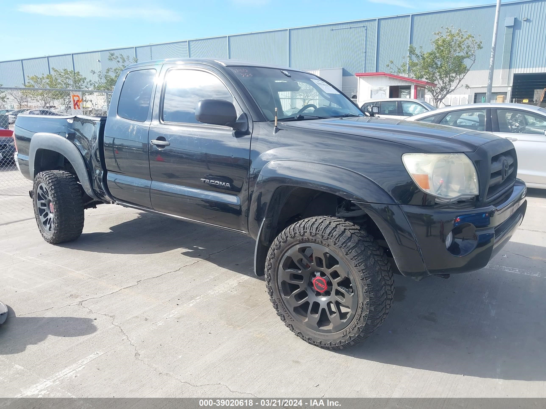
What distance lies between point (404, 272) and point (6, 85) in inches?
2961

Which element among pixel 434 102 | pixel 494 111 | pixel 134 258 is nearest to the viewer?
pixel 134 258

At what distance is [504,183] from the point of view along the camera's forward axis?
3.12 metres

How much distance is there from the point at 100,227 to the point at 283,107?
3.48 m

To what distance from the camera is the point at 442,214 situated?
248cm

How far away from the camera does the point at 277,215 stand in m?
3.10

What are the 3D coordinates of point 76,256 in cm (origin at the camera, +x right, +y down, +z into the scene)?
(-210, 56, 463)

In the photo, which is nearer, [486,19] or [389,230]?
[389,230]

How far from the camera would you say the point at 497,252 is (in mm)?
2852

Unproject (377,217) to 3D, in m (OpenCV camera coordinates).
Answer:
(0.62, 0.08, 2.58)

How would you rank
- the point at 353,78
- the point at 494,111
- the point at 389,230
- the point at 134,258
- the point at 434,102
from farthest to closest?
the point at 353,78, the point at 434,102, the point at 494,111, the point at 134,258, the point at 389,230

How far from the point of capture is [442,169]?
256 cm

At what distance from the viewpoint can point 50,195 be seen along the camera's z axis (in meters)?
4.67

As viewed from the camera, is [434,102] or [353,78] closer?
[434,102]

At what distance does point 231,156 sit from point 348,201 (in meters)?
0.94

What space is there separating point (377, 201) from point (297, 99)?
5.27 ft

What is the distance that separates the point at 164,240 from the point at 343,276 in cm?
303

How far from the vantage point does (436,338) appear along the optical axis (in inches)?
120

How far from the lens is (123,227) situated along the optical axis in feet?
19.1

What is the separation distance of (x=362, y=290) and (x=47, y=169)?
4.23 m

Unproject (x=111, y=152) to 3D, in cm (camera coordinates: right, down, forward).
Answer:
(-156, -50, 419)

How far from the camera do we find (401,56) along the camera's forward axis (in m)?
38.9
